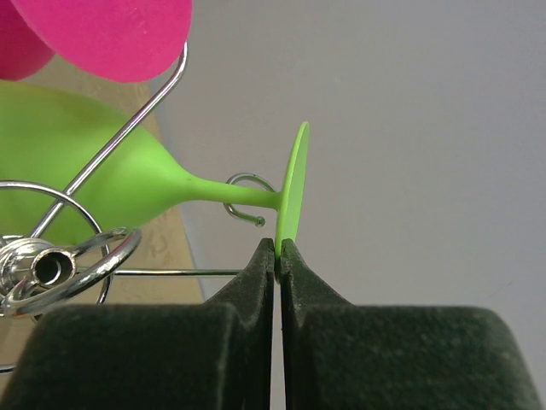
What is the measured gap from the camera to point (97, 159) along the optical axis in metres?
0.136

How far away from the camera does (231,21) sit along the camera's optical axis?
46.2 cm

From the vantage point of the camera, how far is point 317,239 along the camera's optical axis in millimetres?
464

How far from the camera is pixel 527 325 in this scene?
0.358 metres

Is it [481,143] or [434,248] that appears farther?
[434,248]

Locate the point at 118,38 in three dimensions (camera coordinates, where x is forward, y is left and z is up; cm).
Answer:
(12.0, 5.8, 6.2)

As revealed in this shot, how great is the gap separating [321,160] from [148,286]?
30.7 cm

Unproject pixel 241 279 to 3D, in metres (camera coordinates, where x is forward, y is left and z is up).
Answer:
(0.099, 0.011, -0.021)

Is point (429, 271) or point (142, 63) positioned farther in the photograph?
point (429, 271)

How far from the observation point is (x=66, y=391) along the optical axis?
0.097 ft

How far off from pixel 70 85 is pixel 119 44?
0.403 meters

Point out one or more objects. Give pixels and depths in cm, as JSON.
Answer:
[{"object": "green stem", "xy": [222, 190], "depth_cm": 15.7}]

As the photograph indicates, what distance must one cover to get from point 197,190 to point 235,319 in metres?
0.126

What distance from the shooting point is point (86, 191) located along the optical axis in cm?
14.7

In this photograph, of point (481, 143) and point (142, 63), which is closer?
point (142, 63)

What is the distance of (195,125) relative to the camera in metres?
0.528

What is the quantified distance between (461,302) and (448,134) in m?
0.193

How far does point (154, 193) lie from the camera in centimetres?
15.6
